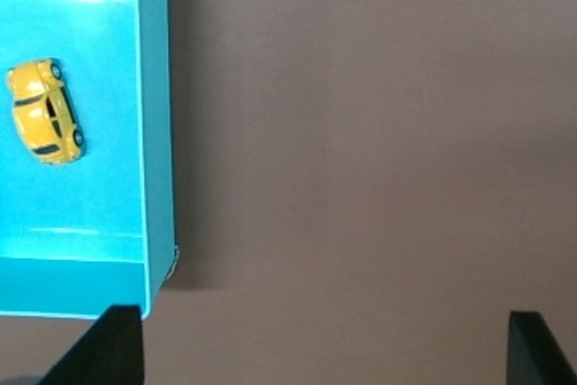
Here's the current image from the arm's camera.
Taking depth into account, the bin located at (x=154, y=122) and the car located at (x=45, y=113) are 11.8 centimetres apart.
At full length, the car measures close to 10.3 centimetres.
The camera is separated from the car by 59.4 centimetres.
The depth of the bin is 56.9 centimetres.
